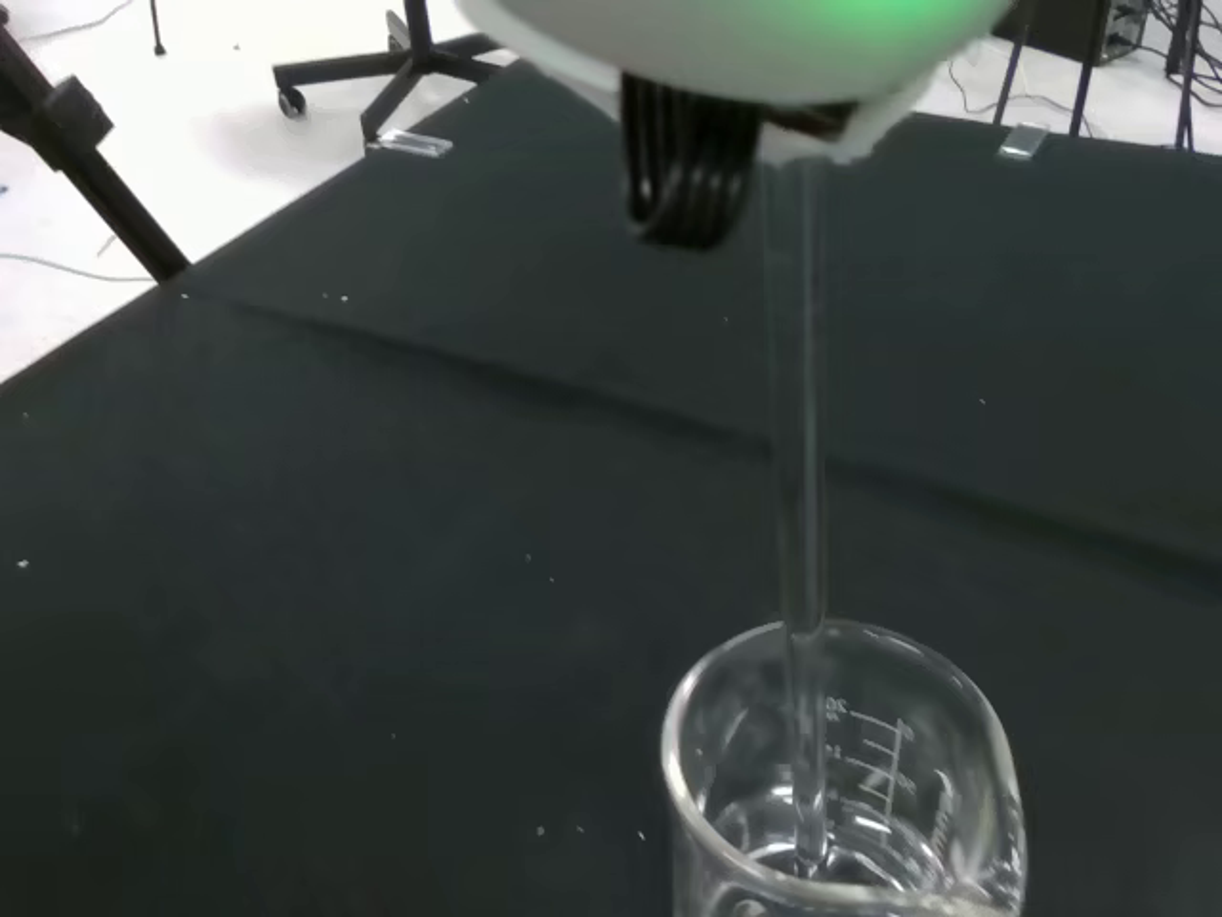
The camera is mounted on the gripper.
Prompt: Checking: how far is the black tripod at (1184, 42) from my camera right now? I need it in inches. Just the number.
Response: 93.1

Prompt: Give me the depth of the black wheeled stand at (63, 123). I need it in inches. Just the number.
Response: 22.0

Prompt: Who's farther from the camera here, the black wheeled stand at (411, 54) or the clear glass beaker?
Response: black wheeled stand

